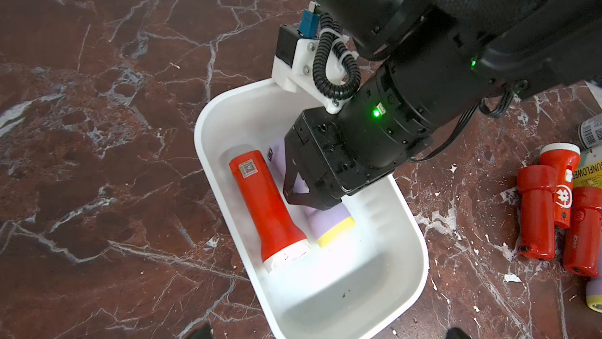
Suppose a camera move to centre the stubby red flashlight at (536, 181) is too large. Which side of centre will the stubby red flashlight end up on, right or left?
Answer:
left
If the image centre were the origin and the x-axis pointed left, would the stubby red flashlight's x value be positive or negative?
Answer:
negative
